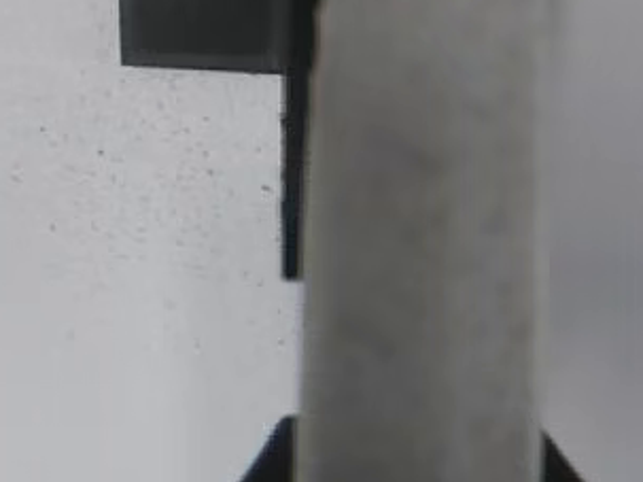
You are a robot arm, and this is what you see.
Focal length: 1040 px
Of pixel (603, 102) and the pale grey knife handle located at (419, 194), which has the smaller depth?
pale grey knife handle located at (419, 194)

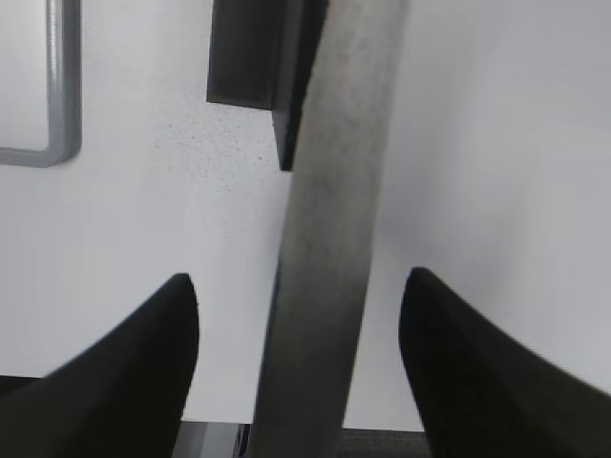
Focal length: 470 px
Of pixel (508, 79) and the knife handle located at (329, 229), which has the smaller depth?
knife handle located at (329, 229)

